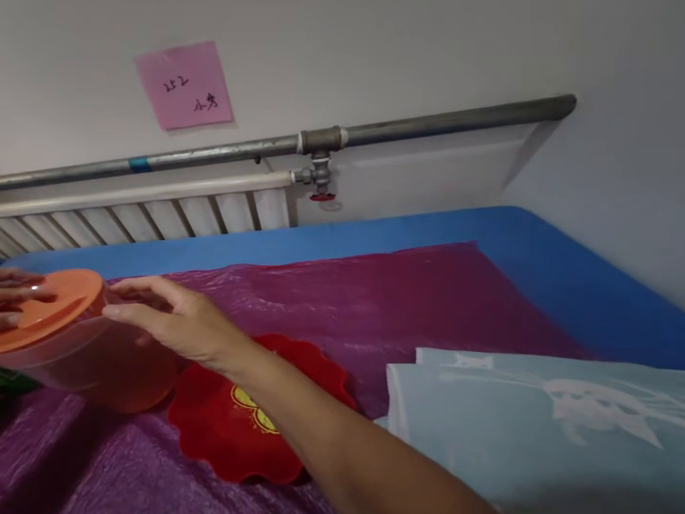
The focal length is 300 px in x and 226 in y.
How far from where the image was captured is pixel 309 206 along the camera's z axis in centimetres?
76.8

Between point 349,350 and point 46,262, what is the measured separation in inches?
32.18

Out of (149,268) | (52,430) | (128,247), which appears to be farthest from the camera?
(128,247)

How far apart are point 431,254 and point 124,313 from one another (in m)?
0.500

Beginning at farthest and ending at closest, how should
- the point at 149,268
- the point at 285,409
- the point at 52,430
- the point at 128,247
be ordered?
the point at 128,247 > the point at 149,268 > the point at 52,430 > the point at 285,409

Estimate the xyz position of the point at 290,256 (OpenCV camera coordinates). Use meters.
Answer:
(-0.099, -0.002, 0.597)

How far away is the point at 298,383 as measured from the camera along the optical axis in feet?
0.676

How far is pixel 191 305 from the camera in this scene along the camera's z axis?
219mm

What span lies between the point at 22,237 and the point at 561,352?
3.780 ft

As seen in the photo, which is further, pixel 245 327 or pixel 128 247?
pixel 128 247

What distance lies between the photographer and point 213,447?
24.5 centimetres

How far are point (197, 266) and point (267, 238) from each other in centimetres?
18.4

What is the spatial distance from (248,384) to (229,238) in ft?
1.824

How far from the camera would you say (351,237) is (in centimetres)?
66.6

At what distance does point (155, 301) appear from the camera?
26.0cm

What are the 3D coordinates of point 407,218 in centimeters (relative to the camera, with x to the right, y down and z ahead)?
(13.6, -11.1, 76.6)

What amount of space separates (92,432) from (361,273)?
0.472 meters

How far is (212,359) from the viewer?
196 mm

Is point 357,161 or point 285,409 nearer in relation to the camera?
point 285,409

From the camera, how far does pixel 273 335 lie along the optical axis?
37.1cm

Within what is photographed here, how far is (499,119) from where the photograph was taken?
607 millimetres

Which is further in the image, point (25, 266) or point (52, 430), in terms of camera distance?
point (25, 266)

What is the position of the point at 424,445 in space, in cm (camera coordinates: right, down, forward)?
(6.8, 21.0, 26.4)
